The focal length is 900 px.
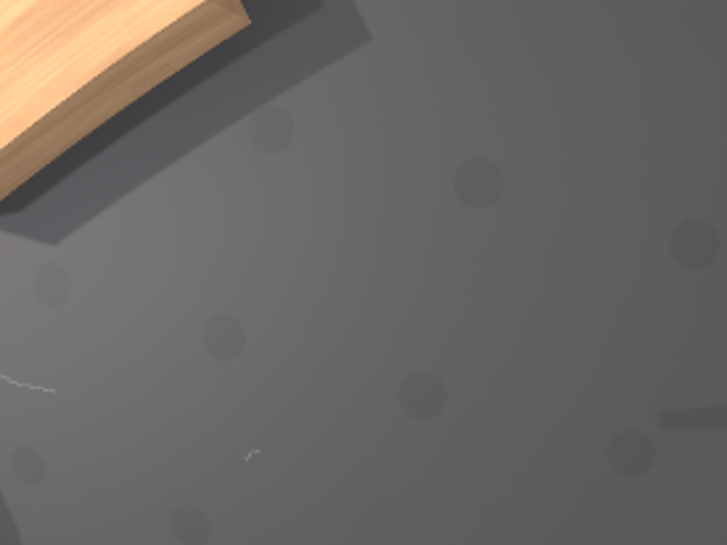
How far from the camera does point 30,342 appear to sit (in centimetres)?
20.9

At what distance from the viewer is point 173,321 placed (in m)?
0.200

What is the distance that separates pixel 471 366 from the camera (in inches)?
7.29

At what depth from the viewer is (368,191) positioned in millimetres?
187

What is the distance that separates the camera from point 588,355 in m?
0.179

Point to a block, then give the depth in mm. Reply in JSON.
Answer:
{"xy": [51, 56], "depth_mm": 174}
